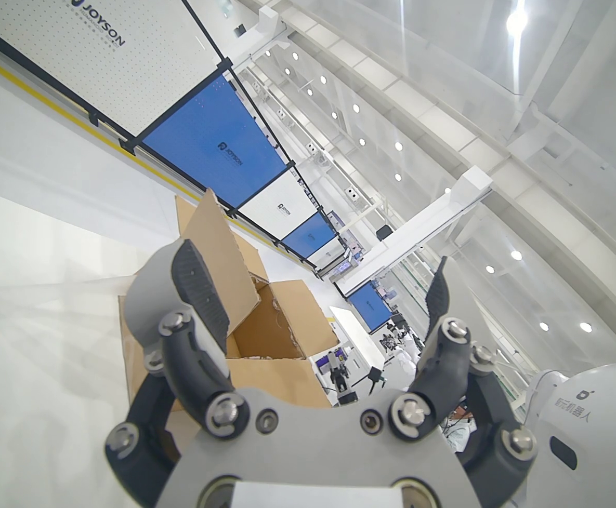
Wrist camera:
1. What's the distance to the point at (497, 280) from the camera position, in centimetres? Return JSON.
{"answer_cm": 874.9}
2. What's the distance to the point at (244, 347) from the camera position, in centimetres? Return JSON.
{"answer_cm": 68.1}
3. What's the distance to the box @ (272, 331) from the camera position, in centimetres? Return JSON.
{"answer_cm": 64.2}
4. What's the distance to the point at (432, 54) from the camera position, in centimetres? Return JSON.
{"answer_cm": 718.0}
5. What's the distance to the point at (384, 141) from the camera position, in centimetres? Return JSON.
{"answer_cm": 919.8}
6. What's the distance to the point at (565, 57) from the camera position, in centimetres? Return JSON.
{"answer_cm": 466.8}
